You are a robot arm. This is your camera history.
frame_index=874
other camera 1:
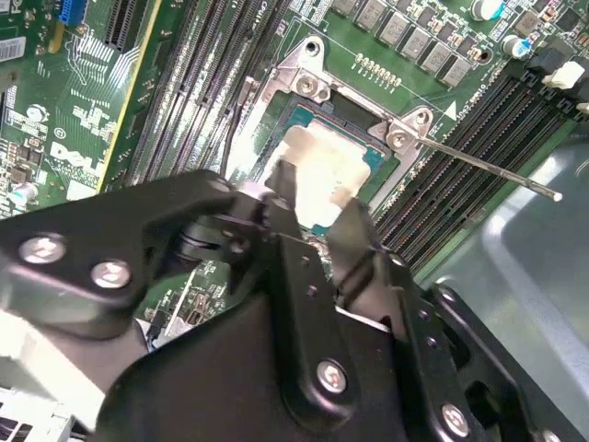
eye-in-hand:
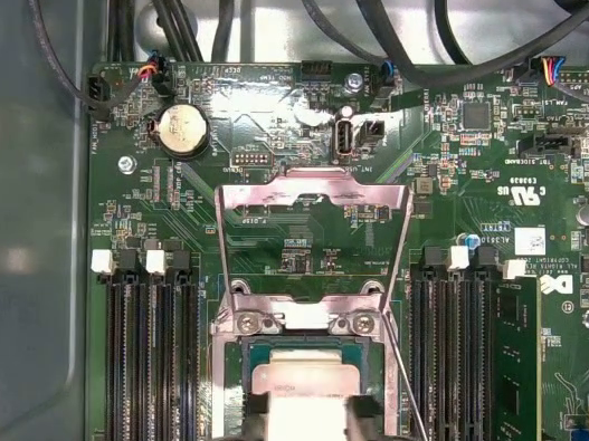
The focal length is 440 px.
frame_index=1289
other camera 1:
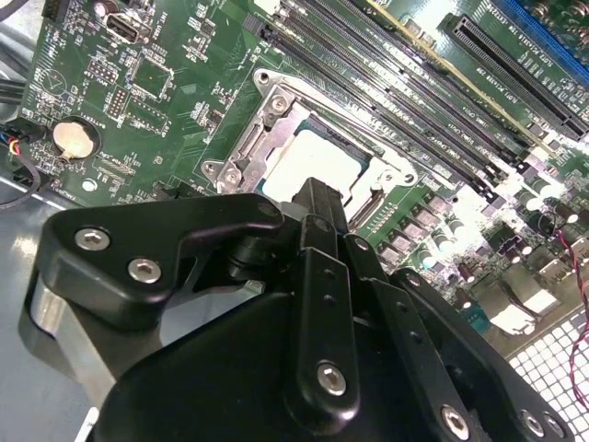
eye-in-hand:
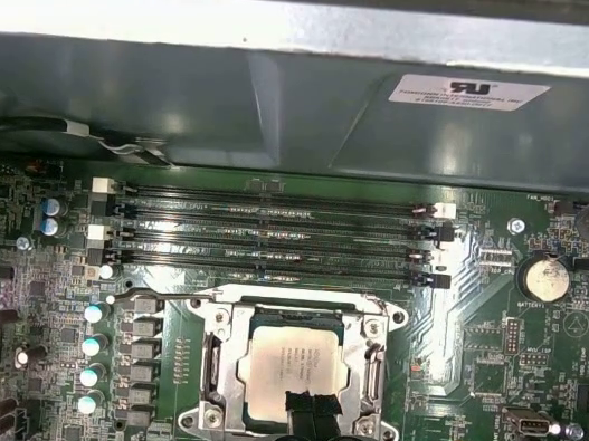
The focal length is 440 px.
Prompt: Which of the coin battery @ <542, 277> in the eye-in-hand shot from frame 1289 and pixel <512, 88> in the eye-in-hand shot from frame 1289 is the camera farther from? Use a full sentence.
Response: Of the coin battery @ <542, 277> in the eye-in-hand shot from frame 1289 and pixel <512, 88> in the eye-in-hand shot from frame 1289, the more distant from the viewpoint is the coin battery @ <542, 277> in the eye-in-hand shot from frame 1289.

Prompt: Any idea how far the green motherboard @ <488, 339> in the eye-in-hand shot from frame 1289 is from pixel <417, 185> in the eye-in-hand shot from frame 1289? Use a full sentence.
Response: The distance of the green motherboard @ <488, 339> in the eye-in-hand shot from frame 1289 from pixel <417, 185> in the eye-in-hand shot from frame 1289 is about 3.1 inches.

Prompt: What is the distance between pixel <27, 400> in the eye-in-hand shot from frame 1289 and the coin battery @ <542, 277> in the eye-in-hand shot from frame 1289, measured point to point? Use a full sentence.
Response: A straight line from pixel <27, 400> in the eye-in-hand shot from frame 1289 to the coin battery @ <542, 277> in the eye-in-hand shot from frame 1289 would be 9.7 inches long.

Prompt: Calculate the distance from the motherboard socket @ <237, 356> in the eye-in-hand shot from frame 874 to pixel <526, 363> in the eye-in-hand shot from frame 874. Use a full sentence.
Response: The motherboard socket @ <237, 356> in the eye-in-hand shot from frame 874 and pixel <526, 363> in the eye-in-hand shot from frame 874 are 4.3 inches apart.

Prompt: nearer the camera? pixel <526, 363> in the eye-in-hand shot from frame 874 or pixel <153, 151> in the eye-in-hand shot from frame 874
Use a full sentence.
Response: Depth-wise, of pixel <526, 363> in the eye-in-hand shot from frame 874 and pixel <153, 151> in the eye-in-hand shot from frame 874, the nearer is pixel <526, 363> in the eye-in-hand shot from frame 874.

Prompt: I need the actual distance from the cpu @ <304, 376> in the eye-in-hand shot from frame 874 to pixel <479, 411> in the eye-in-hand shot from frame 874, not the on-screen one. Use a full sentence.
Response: The vector from the cpu @ <304, 376> in the eye-in-hand shot from frame 874 to pixel <479, 411> in the eye-in-hand shot from frame 874 has a length of 3.0 inches.

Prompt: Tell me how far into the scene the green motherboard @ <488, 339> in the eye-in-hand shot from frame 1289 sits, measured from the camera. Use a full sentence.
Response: Looking through the camera, the green motherboard @ <488, 339> in the eye-in-hand shot from frame 1289 is about 8.2 inches away.

